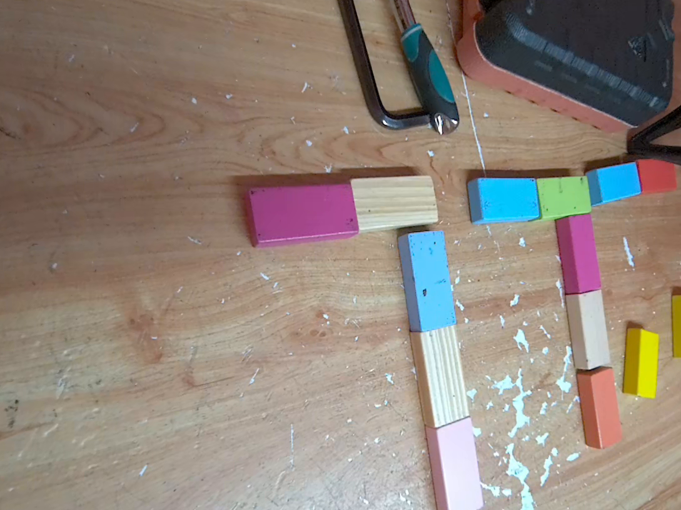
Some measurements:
the blue block @ (424, 246) / the yellow block @ (641, 340) distance = 24.2 cm.
the magenta block @ (291, 212) major axis length = 6.1 cm.
the blue block @ (424, 246) est. width = 3.2 cm.
